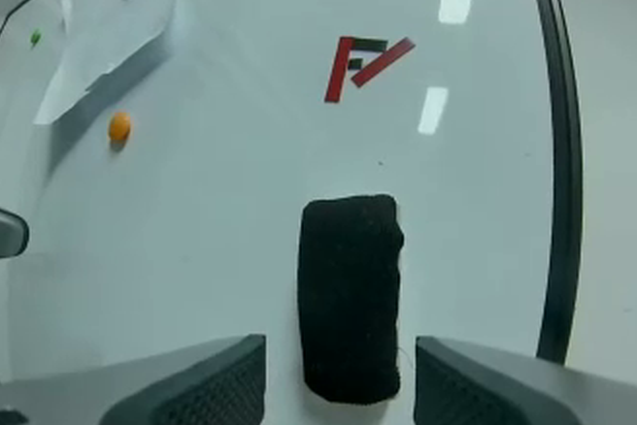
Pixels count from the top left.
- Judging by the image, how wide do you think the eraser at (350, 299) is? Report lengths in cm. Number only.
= 5.6
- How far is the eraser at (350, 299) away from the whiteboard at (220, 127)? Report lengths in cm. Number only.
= 16.4
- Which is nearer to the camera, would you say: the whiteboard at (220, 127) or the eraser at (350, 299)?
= eraser
